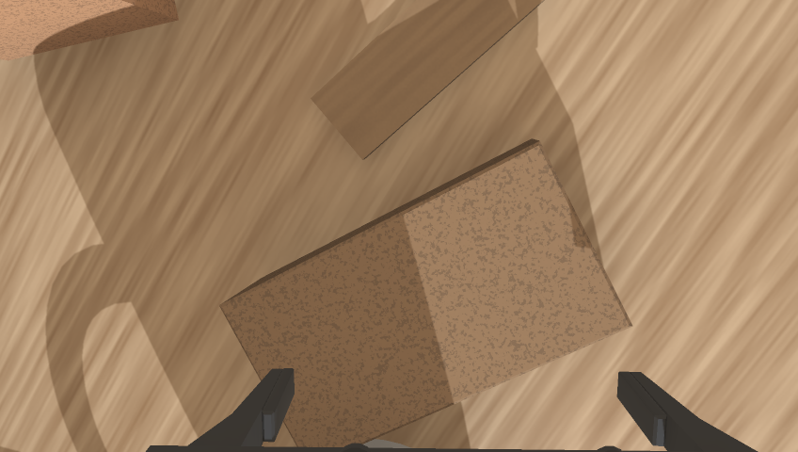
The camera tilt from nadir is 12°.
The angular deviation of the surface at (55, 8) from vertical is 0°.
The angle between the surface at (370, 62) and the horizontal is 0°.
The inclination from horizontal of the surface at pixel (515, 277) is 0°.
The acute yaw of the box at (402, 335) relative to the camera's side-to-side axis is 28°.
